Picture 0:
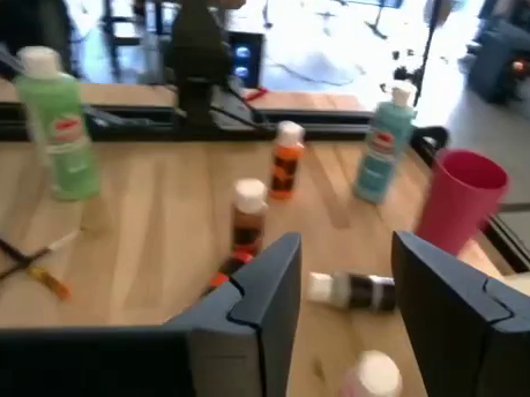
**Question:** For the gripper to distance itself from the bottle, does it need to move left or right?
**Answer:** right

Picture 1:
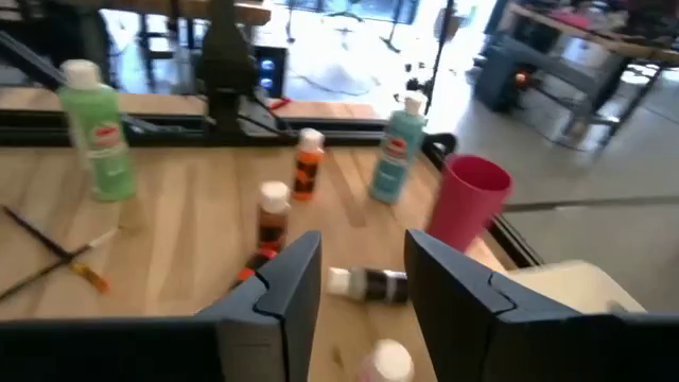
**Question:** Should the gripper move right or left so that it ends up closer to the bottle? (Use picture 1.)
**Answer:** left

